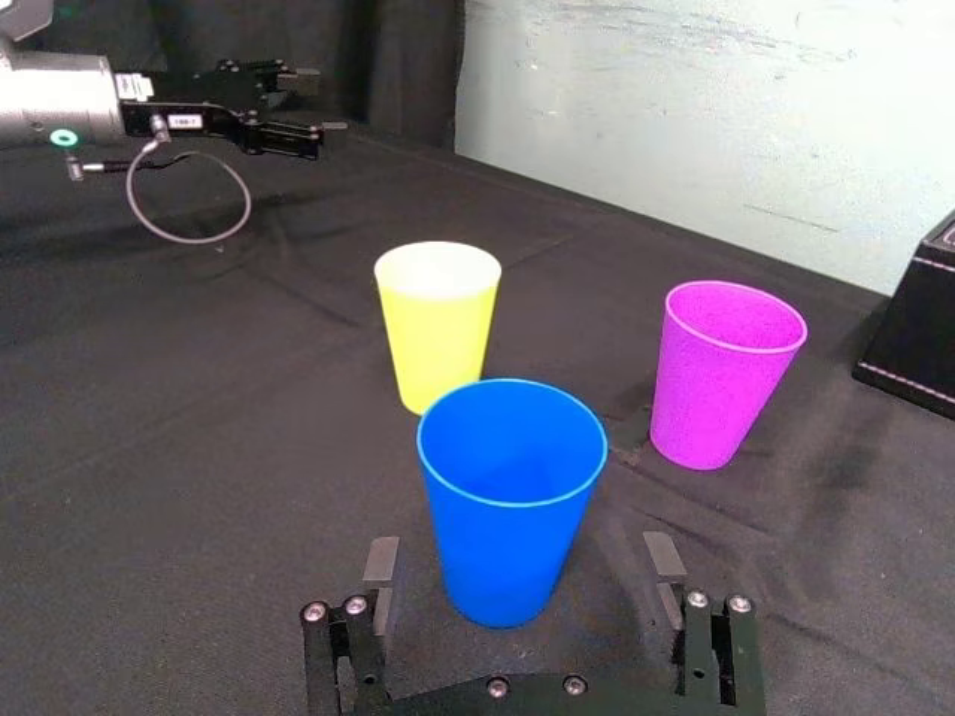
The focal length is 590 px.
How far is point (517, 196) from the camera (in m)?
0.629
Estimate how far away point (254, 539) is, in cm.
25.6
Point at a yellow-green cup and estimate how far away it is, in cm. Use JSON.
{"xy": [436, 322], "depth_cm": 28.2}
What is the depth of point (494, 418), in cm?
23.0
